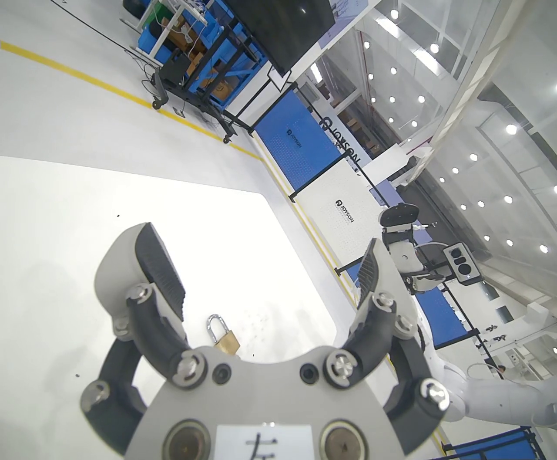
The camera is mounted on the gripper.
Need the farther of pixel (x=214, y=30) and pixel (x=460, y=209) from the camera.
Pixel (x=460, y=209)
Give an estimate of the distance between pixel (x=340, y=200) and pixel (x=361, y=228).
54 centimeters
Please determine how far apart pixel (x=444, y=101) and pixel (x=460, y=209) are.
328 centimeters
Which lies at the greater depth: pixel (x=361, y=228) or pixel (x=304, y=46)?
Pixel (x=361, y=228)
